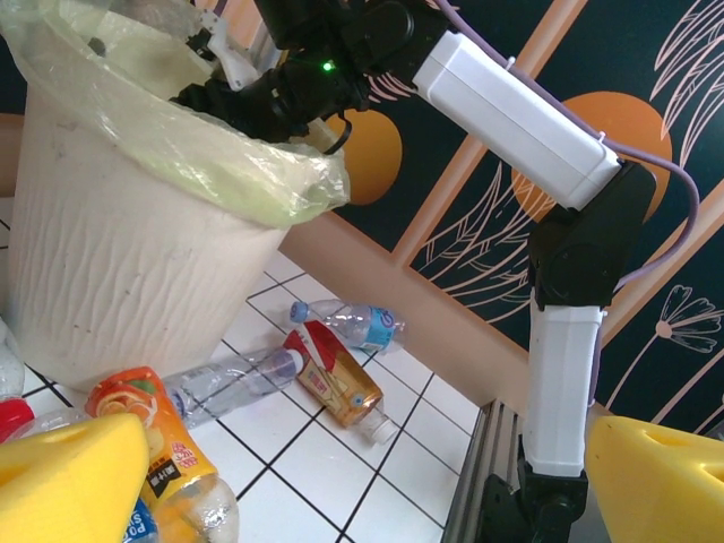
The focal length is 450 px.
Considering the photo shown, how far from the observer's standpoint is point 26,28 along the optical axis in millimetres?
291

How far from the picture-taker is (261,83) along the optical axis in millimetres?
397

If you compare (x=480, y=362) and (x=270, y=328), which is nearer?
(x=270, y=328)

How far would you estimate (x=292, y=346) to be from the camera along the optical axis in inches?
22.97

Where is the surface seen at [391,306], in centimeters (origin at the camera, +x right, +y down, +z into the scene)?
(6.3, 6.2, 87.5)

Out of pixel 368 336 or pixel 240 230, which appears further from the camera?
pixel 368 336

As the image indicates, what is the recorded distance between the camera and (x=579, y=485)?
18.24 inches

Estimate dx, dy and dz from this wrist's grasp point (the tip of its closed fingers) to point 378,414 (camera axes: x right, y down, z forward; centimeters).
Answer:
(2.3, 14.9, 49.1)

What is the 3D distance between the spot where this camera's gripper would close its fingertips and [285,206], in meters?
0.280

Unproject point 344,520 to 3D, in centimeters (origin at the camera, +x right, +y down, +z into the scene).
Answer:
(-1.6, 25.4, 45.8)

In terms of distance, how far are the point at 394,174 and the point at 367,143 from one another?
7.8 centimetres

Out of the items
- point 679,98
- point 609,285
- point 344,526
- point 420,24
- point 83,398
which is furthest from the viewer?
point 679,98

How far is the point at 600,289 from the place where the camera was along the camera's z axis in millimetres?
395

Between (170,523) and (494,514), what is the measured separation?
0.386 m

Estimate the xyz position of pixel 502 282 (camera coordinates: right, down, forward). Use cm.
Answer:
(25.3, 1.4, 79.0)

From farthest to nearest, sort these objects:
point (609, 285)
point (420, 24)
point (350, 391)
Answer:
point (350, 391)
point (609, 285)
point (420, 24)

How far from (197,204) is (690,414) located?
2.698 feet

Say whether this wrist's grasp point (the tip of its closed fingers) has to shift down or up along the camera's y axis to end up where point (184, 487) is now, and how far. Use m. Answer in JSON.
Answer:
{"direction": "down", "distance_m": 0.130}

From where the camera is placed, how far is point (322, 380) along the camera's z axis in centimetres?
55.7

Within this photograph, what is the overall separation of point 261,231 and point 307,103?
11.9 centimetres

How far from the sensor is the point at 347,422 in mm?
552

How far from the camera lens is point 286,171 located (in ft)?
1.117

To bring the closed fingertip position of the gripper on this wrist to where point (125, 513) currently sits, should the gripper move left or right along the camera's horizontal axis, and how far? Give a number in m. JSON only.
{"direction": "left", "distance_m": 0.047}

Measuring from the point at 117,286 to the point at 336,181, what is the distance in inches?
7.95

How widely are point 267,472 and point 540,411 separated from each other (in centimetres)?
28.8

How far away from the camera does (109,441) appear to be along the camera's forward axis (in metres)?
0.081

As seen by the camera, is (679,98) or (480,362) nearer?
(679,98)
